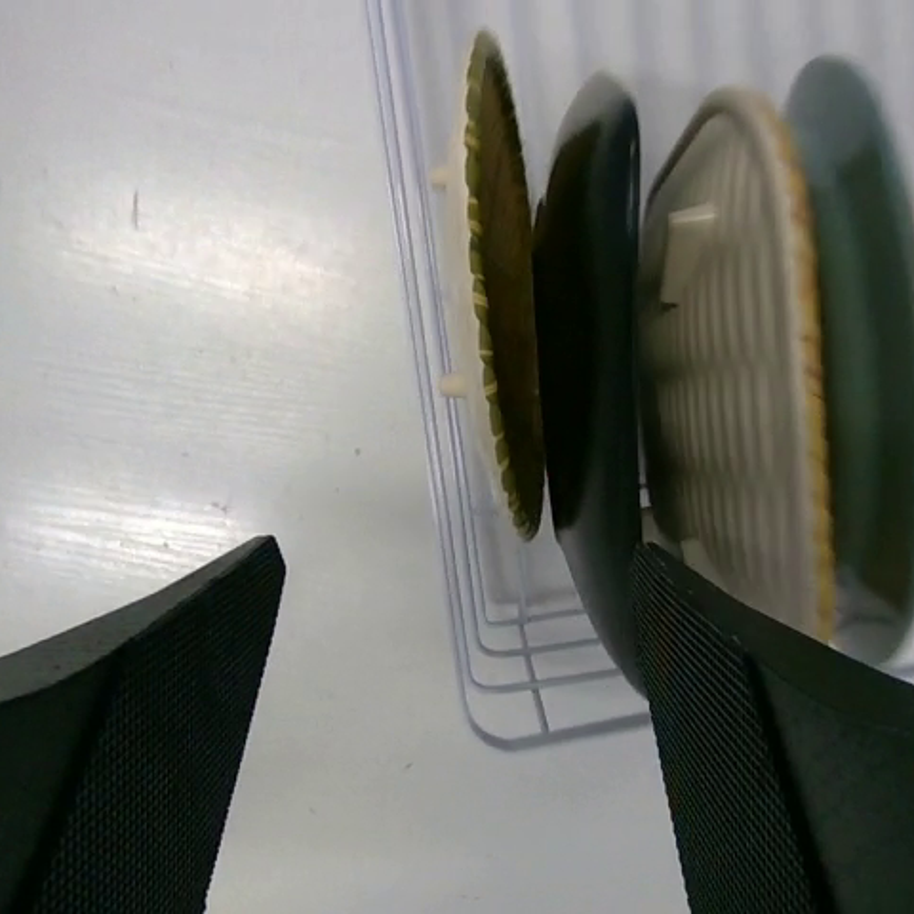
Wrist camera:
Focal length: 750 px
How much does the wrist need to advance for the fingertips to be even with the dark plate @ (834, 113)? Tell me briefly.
13.2 centimeters more.
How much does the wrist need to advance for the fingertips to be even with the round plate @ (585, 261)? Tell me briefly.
7.4 centimeters more.
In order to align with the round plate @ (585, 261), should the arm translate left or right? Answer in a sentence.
That's right.
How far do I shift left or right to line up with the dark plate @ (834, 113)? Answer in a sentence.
It comes to 10.5 centimeters right.
